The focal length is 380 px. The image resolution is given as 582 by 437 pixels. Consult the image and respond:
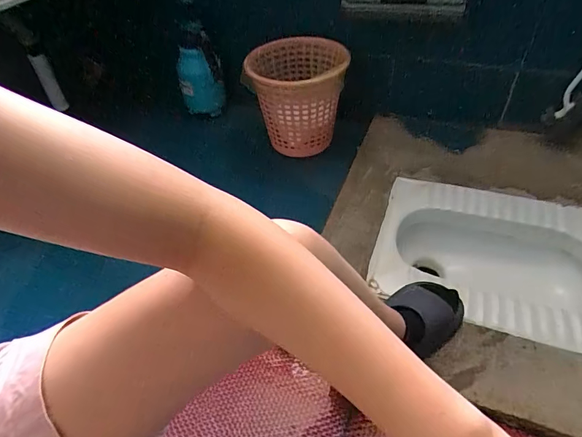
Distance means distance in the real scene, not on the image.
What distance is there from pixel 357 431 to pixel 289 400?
12.1 centimetres

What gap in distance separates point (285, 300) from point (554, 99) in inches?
41.52

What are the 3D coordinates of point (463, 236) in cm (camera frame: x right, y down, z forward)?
(41.0, 4.3, 90.9)

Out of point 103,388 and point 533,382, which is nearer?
point 103,388

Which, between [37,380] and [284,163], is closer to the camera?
[37,380]

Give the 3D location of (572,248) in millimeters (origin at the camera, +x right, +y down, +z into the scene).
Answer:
(603, 63, 819)

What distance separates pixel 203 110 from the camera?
3.971 feet

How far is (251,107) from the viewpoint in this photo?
106.4 cm

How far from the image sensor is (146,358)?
312 millimetres

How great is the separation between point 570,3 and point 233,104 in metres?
0.805

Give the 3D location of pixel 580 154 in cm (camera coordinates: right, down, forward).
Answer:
(75.1, -16.7, 99.2)

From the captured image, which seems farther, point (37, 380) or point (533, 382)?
point (533, 382)

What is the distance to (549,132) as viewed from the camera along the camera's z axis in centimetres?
102.8

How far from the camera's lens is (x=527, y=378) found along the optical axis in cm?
63.7

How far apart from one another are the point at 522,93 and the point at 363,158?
1.414ft

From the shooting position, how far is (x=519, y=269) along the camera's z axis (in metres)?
0.849

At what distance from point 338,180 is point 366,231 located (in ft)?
0.994

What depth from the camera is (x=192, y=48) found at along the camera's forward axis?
3.520 ft

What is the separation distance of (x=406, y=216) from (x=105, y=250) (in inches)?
31.96

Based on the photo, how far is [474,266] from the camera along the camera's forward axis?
0.891m

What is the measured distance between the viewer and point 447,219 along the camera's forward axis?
0.917 metres

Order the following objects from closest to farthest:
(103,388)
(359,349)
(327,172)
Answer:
(359,349) < (103,388) < (327,172)

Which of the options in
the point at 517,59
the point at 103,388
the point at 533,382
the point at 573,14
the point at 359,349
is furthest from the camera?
the point at 517,59
